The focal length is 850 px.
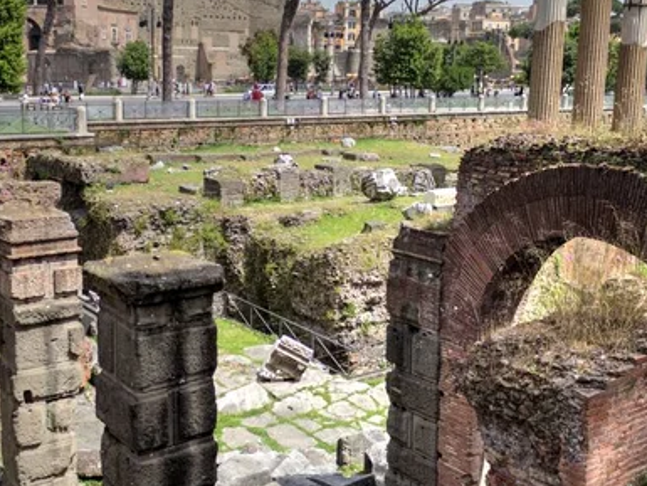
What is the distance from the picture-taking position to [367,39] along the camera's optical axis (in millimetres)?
34588

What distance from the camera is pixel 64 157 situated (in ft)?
57.5

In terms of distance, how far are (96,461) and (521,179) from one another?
4.91m

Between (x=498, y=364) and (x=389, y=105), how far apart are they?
77.1 feet

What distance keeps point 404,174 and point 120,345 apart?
14.4 m

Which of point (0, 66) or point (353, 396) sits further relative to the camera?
point (0, 66)

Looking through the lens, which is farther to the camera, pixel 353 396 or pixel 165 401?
pixel 353 396

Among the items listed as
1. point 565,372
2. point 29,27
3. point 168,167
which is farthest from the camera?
point 29,27

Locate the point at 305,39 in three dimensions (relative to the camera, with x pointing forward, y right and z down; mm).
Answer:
(73853, -1624, -17801)

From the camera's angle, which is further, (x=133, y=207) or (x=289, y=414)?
(x=133, y=207)

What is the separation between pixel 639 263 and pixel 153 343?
412cm

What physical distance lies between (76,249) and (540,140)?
4067 mm

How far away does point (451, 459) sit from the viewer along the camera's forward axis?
23.4ft

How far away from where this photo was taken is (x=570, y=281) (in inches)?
235

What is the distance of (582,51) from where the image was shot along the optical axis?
509 inches

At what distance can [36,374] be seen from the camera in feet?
24.1

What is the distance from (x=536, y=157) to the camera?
6.49 metres

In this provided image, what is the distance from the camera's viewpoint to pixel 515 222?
6621 millimetres

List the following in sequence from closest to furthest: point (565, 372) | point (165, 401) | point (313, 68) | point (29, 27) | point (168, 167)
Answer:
point (565, 372), point (165, 401), point (168, 167), point (29, 27), point (313, 68)

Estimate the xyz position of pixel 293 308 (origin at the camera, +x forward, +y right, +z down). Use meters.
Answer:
(13.19, -0.47, 1.02)

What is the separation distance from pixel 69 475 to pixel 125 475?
9.42 ft

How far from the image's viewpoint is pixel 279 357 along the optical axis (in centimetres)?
1131

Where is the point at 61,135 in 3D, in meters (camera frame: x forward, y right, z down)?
(19.66, -6.17, -2.53)
